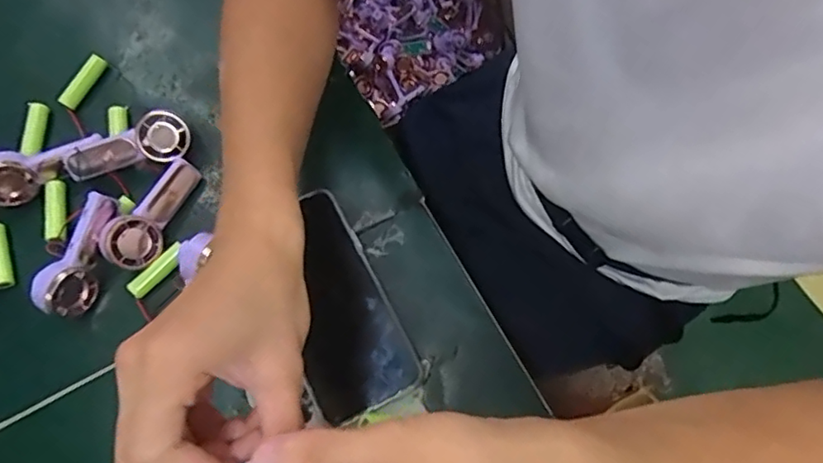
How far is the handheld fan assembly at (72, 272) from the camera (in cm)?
43.7
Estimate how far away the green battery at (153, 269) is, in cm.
44.6
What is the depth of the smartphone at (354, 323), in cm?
44.0
